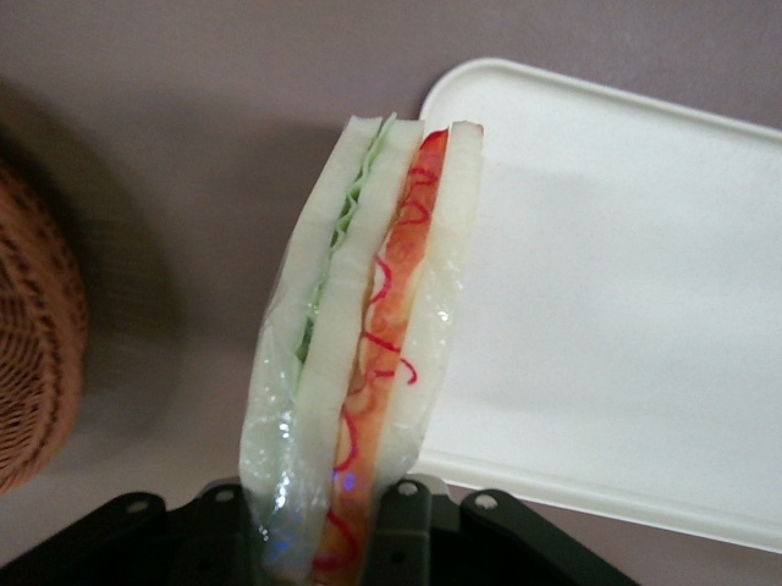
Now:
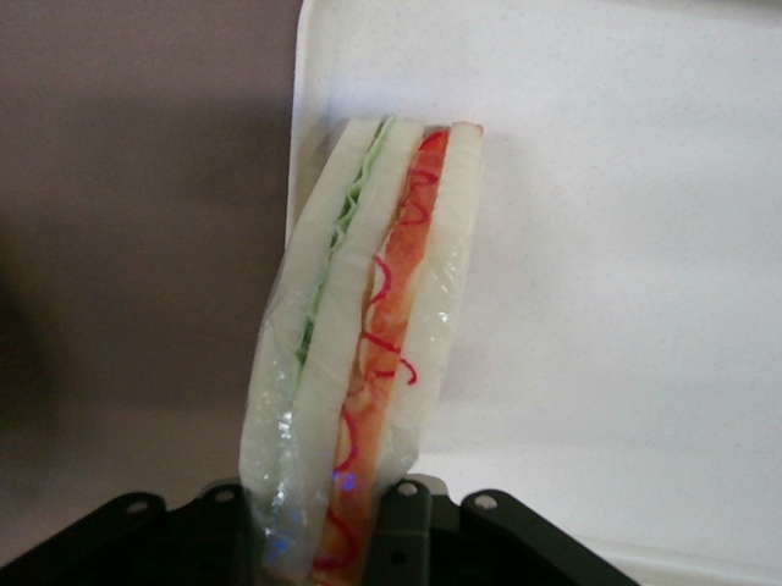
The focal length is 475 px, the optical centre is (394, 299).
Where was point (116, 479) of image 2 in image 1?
[217, 418]
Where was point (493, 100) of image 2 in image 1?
[538, 165]
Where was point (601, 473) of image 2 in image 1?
[586, 428]
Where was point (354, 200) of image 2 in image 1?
moved
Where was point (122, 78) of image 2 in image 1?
[290, 128]
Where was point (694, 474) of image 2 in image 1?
[651, 432]
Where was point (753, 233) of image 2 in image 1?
[697, 263]
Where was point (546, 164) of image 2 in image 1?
[568, 208]
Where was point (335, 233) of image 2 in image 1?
moved
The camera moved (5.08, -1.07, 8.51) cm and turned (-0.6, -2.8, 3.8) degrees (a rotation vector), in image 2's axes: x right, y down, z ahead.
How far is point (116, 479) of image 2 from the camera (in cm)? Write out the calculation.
Match in image 1: (217, 418)
Lens distortion: small
Without the rotation = (217, 418) rotated by (0.6, 2.8, -3.8) degrees = (251, 421)
Shift in x = 251 - 116 = 135 px
Pixels from centre = 251 - 394 = -143 px
Depth = (focal length * move right - pixels from centre * move ahead) / shift = (475 * 5.08 - (-143) * 8.51) / 135 = (2413 - (-1216.93)) / 135 = 3629.93 / 135 = 26.9 cm
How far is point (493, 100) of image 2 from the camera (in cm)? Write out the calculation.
Match in image 1: (538, 165)
Lens distortion: small
Without the rotation = (538, 165) rotated by (0.6, 2.8, -3.8) degrees = (555, 147)
Shift in x = 555 - 493 = 62 px
Pixels from centre = 555 - 394 = 161 px
Depth = (focal length * move right - pixels from centre * move ahead) / shift = (475 * 5.08 - 161 * 8.51) / 62 = (2413 - 1370.11) / 62 = 1042.89 / 62 = 16.8 cm
